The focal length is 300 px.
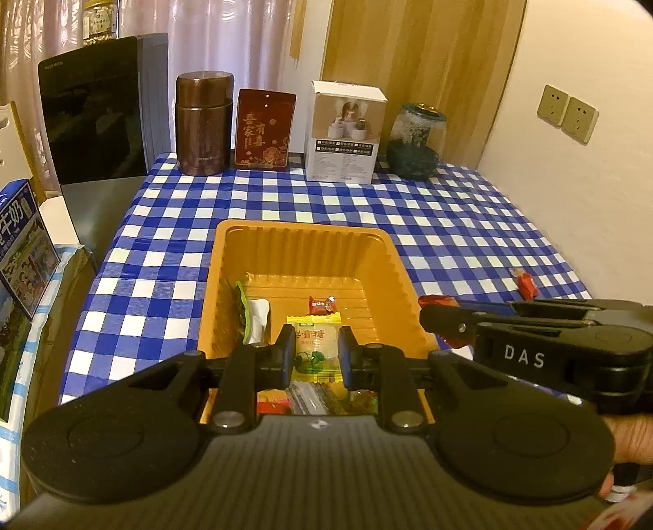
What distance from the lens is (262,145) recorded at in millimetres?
564

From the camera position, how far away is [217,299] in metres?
0.271

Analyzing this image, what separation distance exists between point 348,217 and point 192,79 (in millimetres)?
380

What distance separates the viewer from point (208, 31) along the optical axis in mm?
1053

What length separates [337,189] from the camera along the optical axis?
1.919 feet

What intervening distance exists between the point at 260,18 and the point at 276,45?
0.165m

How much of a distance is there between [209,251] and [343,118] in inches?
13.14

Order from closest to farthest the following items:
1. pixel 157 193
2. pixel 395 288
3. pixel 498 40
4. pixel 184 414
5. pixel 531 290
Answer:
pixel 184 414, pixel 395 288, pixel 531 290, pixel 157 193, pixel 498 40

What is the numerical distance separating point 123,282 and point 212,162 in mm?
309

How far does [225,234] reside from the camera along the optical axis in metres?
0.342

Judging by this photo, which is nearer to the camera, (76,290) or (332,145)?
(332,145)

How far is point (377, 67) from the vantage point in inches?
22.64

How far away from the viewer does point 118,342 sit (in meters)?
0.275

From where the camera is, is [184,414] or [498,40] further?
[498,40]

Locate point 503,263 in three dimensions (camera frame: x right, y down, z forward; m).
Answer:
(0.340, 0.011, 0.482)

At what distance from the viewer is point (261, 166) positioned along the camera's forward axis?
596 millimetres

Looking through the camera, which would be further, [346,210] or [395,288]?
[346,210]

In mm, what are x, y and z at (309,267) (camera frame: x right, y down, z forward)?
(-11, 12, 397)

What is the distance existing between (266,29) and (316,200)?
1.125m

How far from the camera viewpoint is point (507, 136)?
672 mm

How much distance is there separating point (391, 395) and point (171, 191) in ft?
1.784

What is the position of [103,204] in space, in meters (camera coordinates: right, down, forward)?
(-0.627, -0.157, 0.724)

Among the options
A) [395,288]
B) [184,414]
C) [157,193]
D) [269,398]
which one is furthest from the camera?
[157,193]
